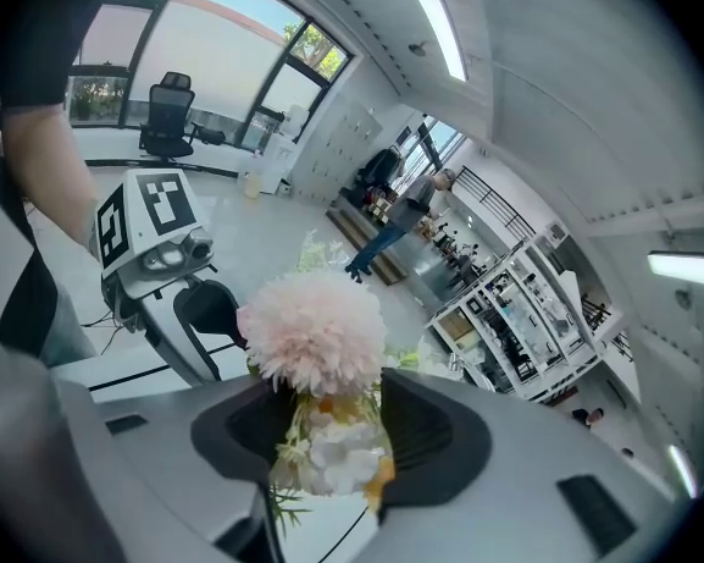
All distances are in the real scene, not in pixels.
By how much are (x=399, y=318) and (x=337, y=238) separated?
5.034 feet

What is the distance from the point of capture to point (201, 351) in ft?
0.369

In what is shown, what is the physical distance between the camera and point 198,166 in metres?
1.719

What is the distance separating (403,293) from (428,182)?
1763 millimetres

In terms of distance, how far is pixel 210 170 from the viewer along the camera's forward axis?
1.873 metres

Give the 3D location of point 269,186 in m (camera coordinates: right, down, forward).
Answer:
(-1.226, -1.434, 2.399)

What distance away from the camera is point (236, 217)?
176.6 centimetres

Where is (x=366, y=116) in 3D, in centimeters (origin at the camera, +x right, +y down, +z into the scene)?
(27.1, -257.5, 229.8)

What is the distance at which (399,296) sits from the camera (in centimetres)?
282.2

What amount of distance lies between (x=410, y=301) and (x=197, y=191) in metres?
3.386

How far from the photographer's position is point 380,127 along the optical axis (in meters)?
2.608

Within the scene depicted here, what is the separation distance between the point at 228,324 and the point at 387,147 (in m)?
4.776

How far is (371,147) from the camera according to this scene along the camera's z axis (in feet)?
11.163

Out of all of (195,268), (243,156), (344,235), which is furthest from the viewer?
(344,235)

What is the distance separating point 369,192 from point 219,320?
4.360 m

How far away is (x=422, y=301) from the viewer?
3.166m

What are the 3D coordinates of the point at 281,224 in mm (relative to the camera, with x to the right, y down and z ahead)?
(-912, -749, 2213)

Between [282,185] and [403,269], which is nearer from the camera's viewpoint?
[282,185]

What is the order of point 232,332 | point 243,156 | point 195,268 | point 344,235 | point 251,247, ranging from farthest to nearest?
point 344,235
point 243,156
point 251,247
point 232,332
point 195,268

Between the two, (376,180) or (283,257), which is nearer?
(283,257)

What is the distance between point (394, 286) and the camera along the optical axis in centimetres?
294.5

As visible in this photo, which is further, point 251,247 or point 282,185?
point 282,185

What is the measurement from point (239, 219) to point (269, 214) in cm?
47.6
